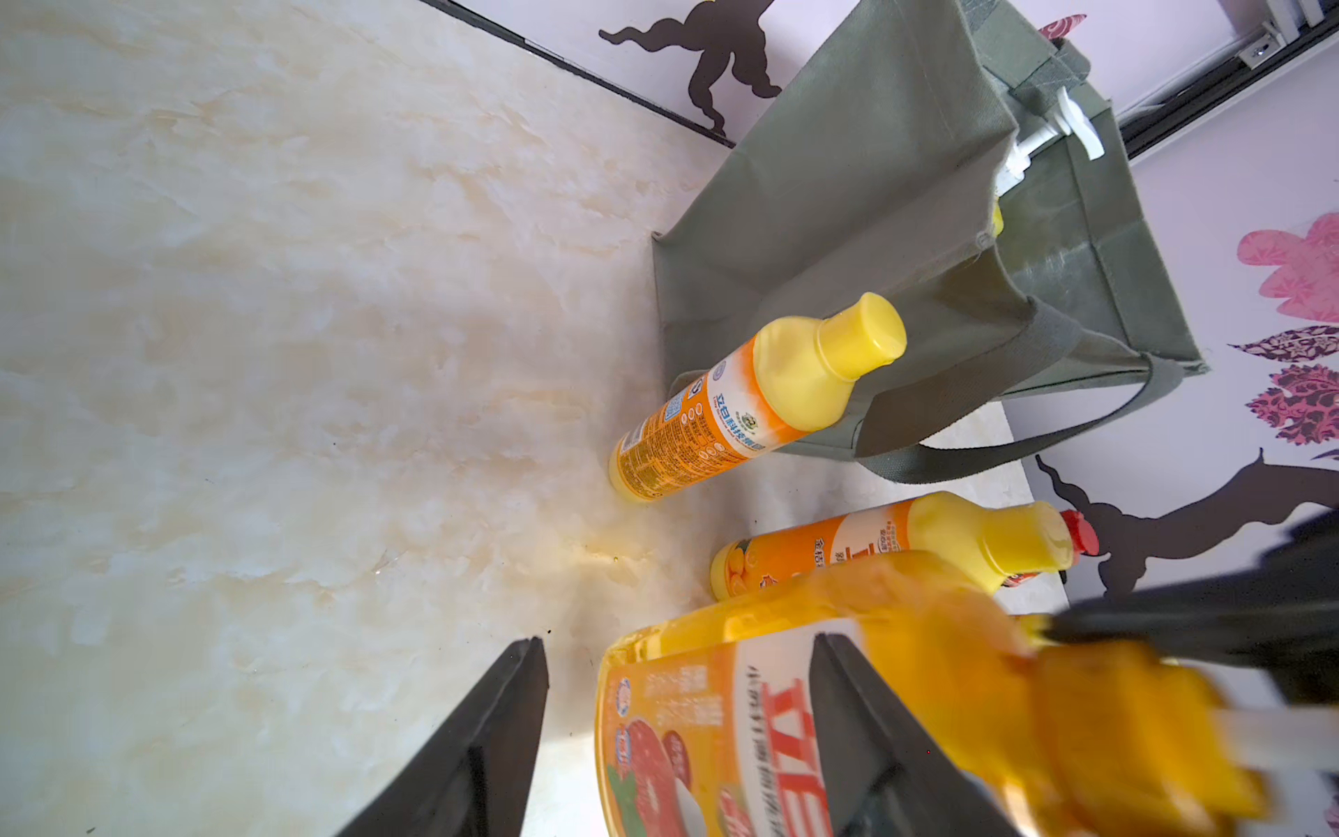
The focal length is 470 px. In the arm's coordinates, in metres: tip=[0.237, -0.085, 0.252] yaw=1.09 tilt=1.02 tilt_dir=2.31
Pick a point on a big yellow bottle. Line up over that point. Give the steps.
Big yellow bottle: at (1085, 730)
Going straight down, the gripper lands at: (486, 656)
Offset right in the image ~ 0.074 m
Offset up in the image ~ -0.011 m
Image right, in the arm's axes = (cos(yaw), sin(yaw)) = (cos(1.09), sin(1.09)) = (0.462, 0.887)
Image up, in the arm's axes = (-sin(yaw), cos(yaw)) = (-0.887, 0.462)
Move = offset right * image right + offset up * image up = 0.074 * (0.462, 0.887) + (-0.011) * (-0.887, 0.462) = (0.044, 0.061) m
Target = tip + move = (0.237, -0.085) + (0.044, 0.061) = (0.281, -0.024) m
Length of the move = sqrt(0.044**2 + 0.061**2) = 0.075 m
Lined up before the move (within 0.02 m)? 0.075 >= 0.02, so no
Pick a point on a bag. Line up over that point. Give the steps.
Bag: at (844, 204)
Going straight down, the gripper lands at: (486, 656)
Offset right in the image ~ 0.160 m
Offset up in the image ~ 0.255 m
Image right, in the arm's axes = (cos(yaw), sin(yaw)) = (cos(1.09), sin(1.09)) = (0.462, 0.887)
Image up, in the arm's axes = (-sin(yaw), cos(yaw)) = (-0.887, 0.462)
Move = offset right * image right + offset up * image up = 0.160 * (0.462, 0.887) + 0.255 * (-0.887, 0.462) = (-0.152, 0.260) m
Target = tip + move = (0.237, -0.085) + (-0.152, 0.260) = (0.085, 0.175) m
Length of the move = sqrt((-0.152)**2 + 0.260**2) = 0.301 m
Lined up before the move (within 0.02 m)? 0.301 >= 0.02, so no
